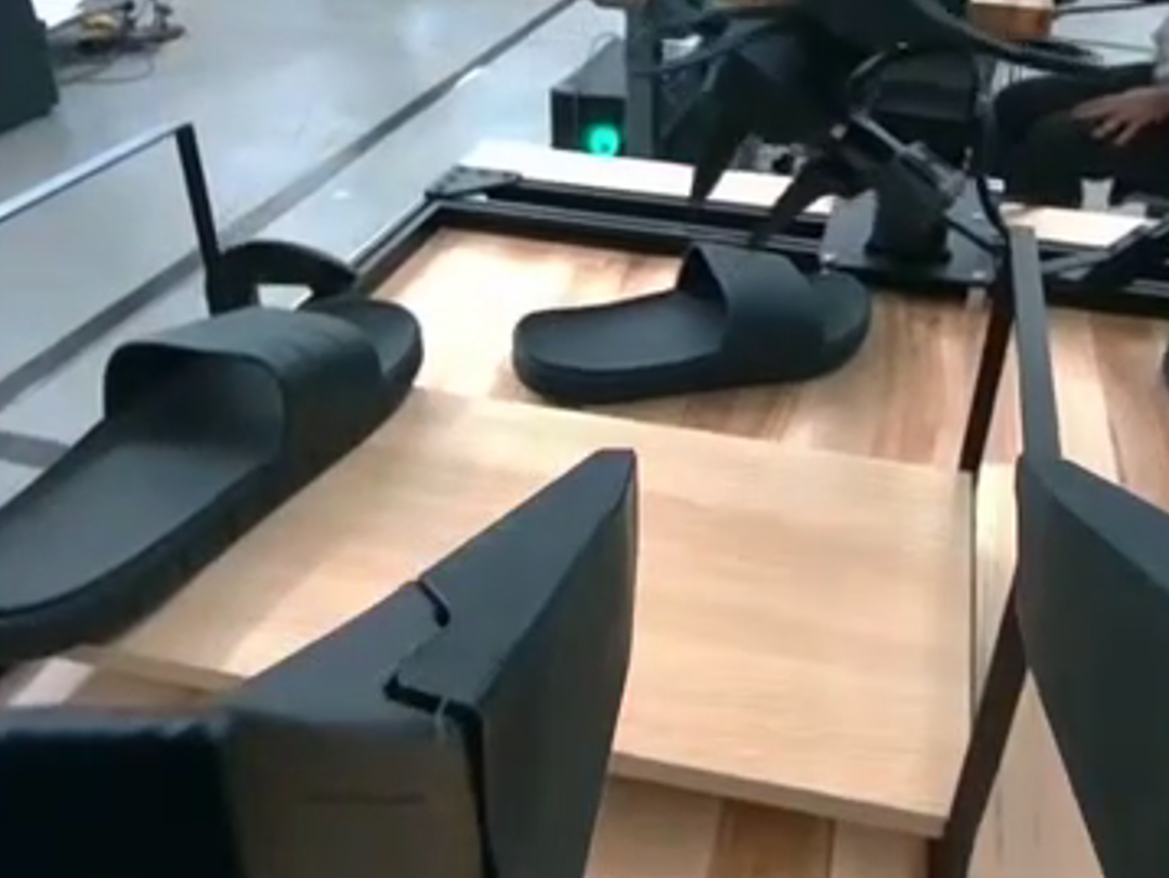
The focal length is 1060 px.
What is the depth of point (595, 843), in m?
0.40
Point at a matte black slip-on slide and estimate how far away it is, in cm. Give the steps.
Location: (755, 324)
Edges: (514, 341), (868, 299)
Size in the image = sqrt((868 - 514)**2 + (341 - 299)**2) = 356 px
Real size ~ 24.1 cm
Distance = focal length * real size / size in the image = 1060 * 24.1 / 356 = 71.8 cm
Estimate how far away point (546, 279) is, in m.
0.79
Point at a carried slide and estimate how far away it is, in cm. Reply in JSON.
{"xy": [249, 396], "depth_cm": 47.2}
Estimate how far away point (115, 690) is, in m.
0.44
